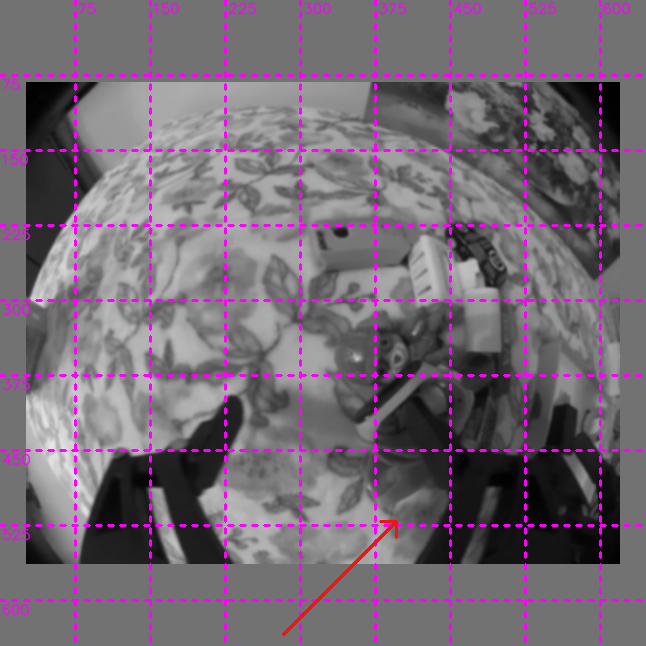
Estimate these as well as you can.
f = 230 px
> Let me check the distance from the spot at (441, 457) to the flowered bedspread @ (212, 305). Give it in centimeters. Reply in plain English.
Somewhere around 16.1 cm.
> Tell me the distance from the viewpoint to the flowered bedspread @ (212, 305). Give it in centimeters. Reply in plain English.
14.8 cm from the camera.
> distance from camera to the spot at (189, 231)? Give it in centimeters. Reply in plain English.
Roughly 16.5 cm.
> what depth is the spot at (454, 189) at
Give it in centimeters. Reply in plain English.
Depth: 19.8 cm.
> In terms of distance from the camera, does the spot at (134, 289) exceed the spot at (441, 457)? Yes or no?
yes
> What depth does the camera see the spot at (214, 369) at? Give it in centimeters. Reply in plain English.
It's 13.7 cm away.
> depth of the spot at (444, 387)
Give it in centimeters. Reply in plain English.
I'd estimate 11.8 cm.
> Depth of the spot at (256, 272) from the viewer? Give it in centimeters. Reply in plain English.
It's roughly 15.5 cm from the lens.
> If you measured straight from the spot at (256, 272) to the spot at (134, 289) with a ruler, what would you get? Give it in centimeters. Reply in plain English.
The distance is about 11.8 cm.
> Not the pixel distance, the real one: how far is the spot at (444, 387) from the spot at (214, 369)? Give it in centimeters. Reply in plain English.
About 14.4 cm.
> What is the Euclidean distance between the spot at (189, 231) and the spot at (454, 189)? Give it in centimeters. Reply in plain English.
Estimated: 29.4 cm.
